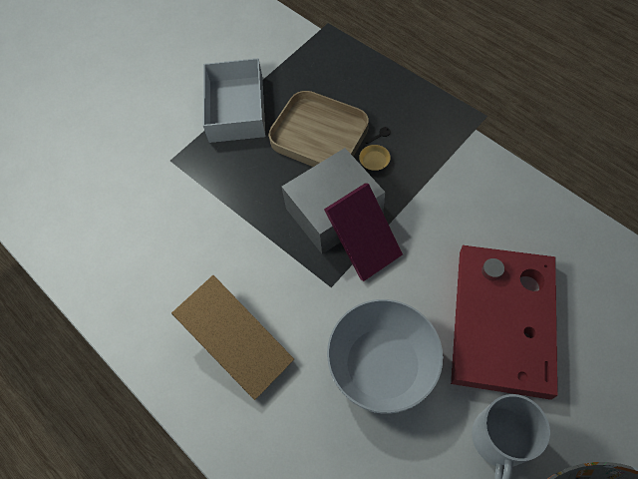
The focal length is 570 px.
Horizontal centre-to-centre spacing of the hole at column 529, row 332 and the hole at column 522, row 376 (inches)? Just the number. 2.6
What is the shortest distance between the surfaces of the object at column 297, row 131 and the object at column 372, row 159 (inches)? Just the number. 0.4
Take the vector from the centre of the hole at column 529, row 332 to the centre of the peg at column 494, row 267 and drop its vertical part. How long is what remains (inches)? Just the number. 4.1
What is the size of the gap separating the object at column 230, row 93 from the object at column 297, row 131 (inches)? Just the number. 0.4
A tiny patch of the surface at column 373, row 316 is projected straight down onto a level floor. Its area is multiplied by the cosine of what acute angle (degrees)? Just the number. 57
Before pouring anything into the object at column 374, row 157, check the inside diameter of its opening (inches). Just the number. 2.0
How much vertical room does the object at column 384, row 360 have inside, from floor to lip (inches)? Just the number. 2.1
